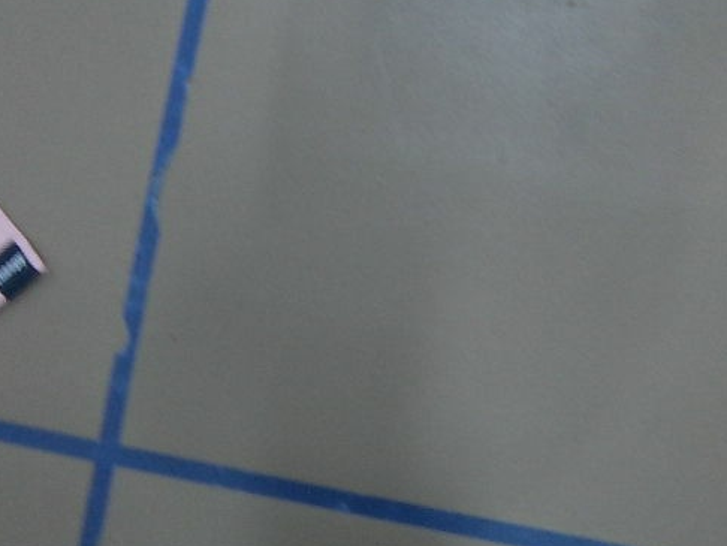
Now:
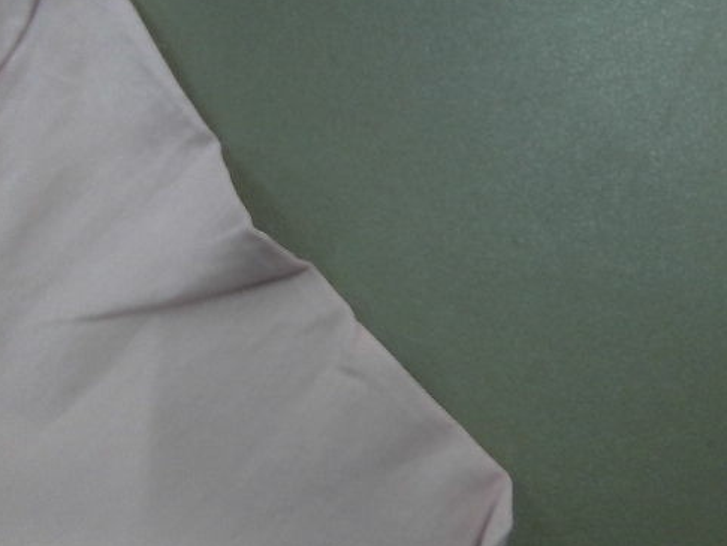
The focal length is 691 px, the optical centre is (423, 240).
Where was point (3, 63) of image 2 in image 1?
out of view
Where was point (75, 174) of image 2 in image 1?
out of view
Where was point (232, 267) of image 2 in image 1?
out of view
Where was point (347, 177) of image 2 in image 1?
out of view
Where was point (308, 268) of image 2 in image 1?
out of view
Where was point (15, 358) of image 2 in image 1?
out of view
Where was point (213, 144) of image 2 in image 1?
out of view
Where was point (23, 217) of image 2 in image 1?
out of view
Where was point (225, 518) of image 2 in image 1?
out of view
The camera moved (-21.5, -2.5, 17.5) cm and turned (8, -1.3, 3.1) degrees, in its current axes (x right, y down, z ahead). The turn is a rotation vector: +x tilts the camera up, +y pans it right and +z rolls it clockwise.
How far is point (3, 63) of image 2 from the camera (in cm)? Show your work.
Same point in image 1: out of view, so can't triangulate
Estimated depth ≈ 18.2 cm
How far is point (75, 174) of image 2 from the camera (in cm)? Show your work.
Same point in image 1: out of view, so can't triangulate
Estimated depth ≈ 17.5 cm
